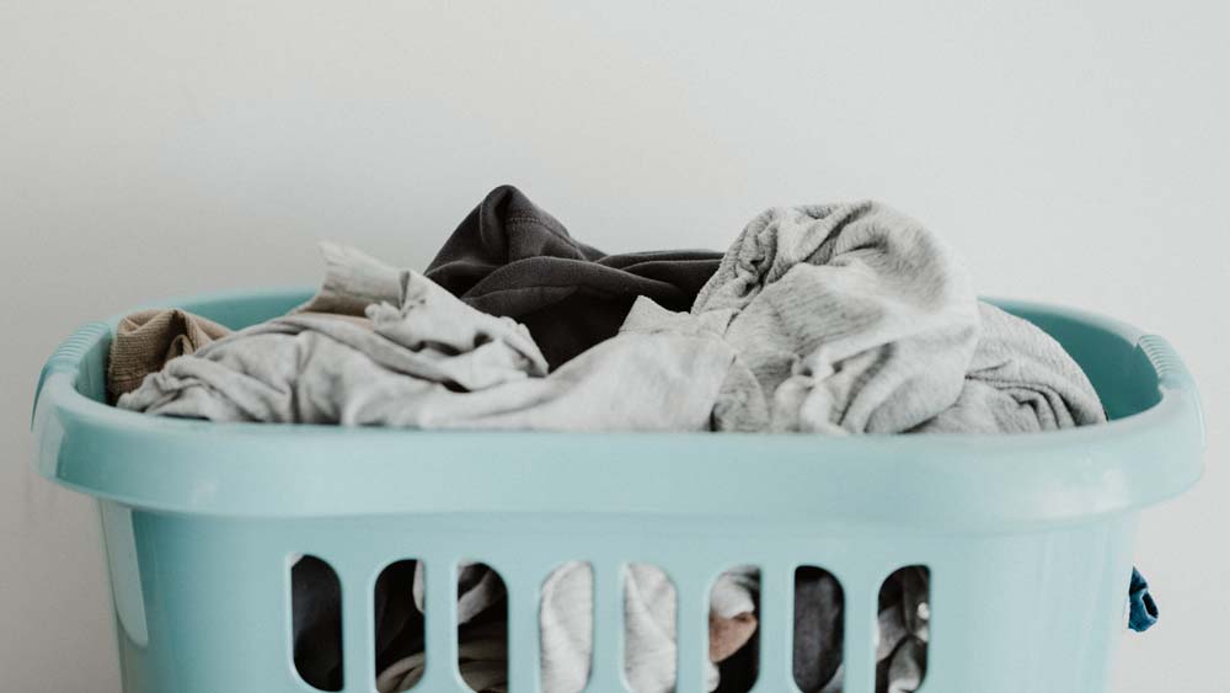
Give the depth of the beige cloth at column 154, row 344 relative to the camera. Looks like 110.8 centimeters.
